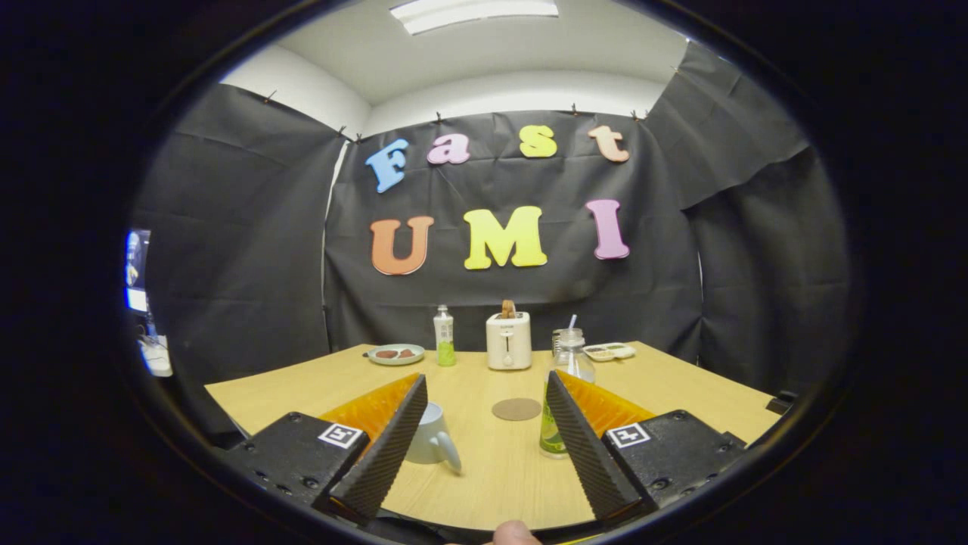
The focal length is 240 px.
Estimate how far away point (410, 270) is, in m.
1.003
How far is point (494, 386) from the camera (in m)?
0.534
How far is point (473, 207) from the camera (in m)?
1.024
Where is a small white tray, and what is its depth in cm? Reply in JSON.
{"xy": [609, 351], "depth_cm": 66.0}
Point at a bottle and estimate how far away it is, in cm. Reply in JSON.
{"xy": [571, 357], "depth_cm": 24.3}
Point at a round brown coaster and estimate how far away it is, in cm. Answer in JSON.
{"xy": [516, 409], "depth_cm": 39.8}
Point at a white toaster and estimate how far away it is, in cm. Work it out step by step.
Position in the image: (508, 341)
Edge pixels: (486, 342), (530, 340)
Apparent size = sqrt((530 - 486)^2 + (342 - 340)^2) = 44 px
Real size ≈ 12.1 cm
Depth = focal length * real size / apparent size = 240 * 12.1 / 44 = 66.0 cm
